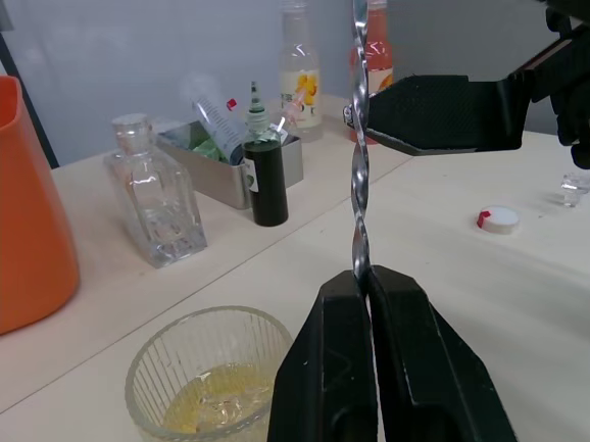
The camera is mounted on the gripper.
Question: If the image were cropped to keep only x < width / 2, would the cap at pixel x=500, y=219 be cut out?
Answer: Yes.

Question: On a slide of this picture viewed from its reverse side, which way from the cap at pixel x=500, y=219 is the juice bottle at pixel x=378, y=46, left or right?
Answer: Right.

